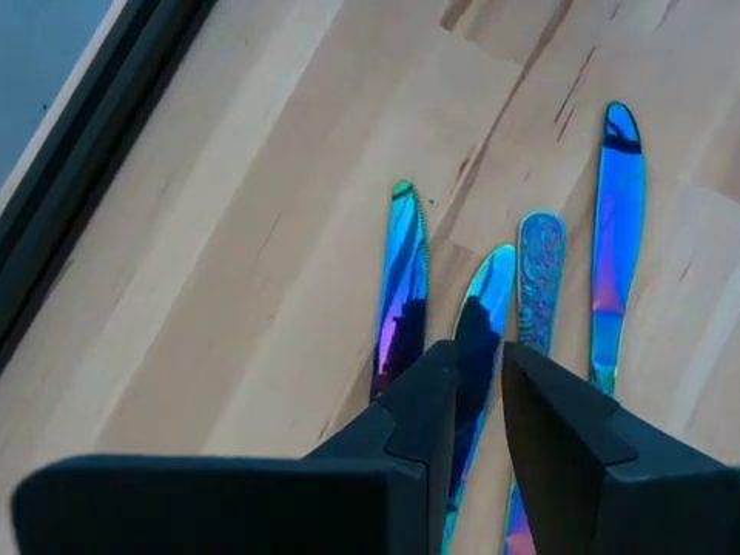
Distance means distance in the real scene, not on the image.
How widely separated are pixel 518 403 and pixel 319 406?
14.8 centimetres

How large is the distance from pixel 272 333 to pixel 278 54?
0.409 feet

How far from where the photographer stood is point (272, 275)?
0.220 meters

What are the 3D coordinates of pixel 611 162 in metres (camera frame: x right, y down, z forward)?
(0.104, -0.050, 0.205)

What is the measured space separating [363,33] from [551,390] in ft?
0.651

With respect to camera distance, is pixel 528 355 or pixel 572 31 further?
pixel 572 31

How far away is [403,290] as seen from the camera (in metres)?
0.212

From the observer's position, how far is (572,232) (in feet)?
0.674

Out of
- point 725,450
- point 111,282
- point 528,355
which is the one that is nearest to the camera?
point 528,355

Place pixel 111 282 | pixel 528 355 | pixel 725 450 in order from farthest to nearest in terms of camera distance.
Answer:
pixel 111 282
pixel 725 450
pixel 528 355

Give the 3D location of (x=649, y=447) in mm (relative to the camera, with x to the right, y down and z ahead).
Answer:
(35, 21, 59)

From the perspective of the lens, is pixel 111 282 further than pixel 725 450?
Yes

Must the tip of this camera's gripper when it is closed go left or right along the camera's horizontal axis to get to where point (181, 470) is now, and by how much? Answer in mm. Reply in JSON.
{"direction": "left", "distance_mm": 35}

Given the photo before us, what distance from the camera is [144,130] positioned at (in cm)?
23.3

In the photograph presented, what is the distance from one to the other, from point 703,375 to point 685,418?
20mm

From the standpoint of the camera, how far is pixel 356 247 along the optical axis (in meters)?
0.217

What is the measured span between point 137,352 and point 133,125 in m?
0.100

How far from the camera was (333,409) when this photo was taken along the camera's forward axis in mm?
212

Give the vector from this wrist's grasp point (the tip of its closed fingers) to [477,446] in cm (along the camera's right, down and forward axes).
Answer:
(2.3, 5.0, 9.4)

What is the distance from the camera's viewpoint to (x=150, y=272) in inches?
8.94

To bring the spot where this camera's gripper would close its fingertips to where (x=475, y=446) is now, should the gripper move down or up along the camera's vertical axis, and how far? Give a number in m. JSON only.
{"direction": "down", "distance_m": 0.050}

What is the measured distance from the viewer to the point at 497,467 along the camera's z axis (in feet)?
0.658

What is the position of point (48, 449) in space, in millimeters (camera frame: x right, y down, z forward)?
(-136, 73, 225)

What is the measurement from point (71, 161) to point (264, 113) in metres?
0.083

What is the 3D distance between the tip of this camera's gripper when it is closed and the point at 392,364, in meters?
0.103

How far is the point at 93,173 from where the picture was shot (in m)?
0.229
